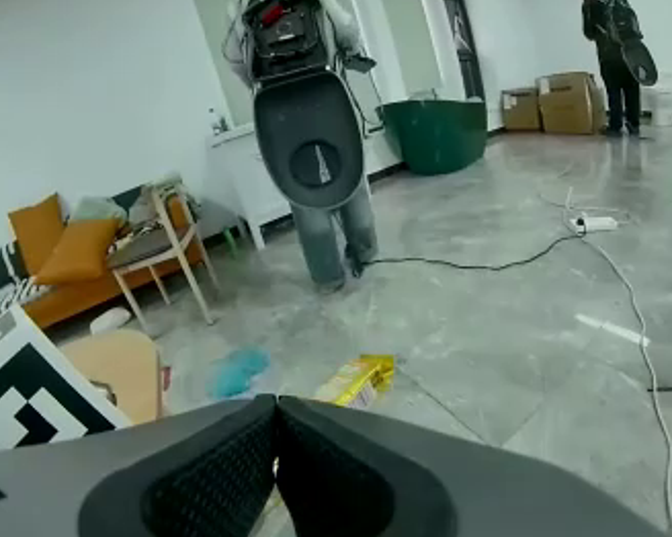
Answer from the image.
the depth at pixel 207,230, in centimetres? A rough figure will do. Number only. 222
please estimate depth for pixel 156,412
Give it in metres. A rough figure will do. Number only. 0.32
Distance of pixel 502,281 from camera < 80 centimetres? no
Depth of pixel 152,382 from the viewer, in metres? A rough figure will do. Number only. 0.37
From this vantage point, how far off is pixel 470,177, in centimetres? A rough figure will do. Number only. 234
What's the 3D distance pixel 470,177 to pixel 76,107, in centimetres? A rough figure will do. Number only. 296
